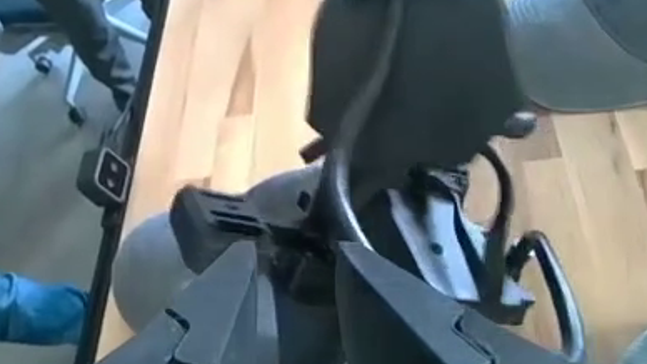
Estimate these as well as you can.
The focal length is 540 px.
Which has the larger depth value, point 531,44 or point 436,299?
Answer: point 531,44
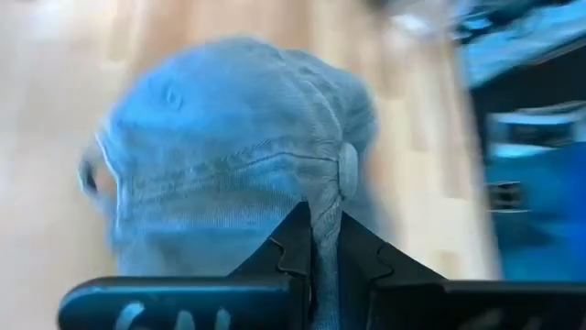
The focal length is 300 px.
Which has the larger depth value, point 478,123 or point 309,28?
Answer: point 478,123
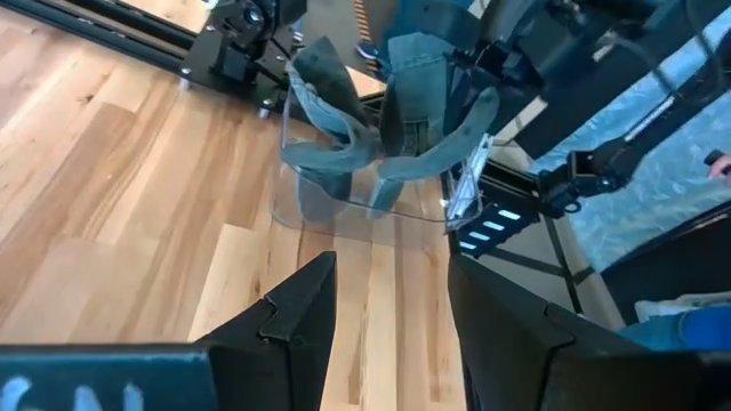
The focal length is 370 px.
Which has the larger depth value, point 18,265 or point 580,274?
Answer: point 580,274
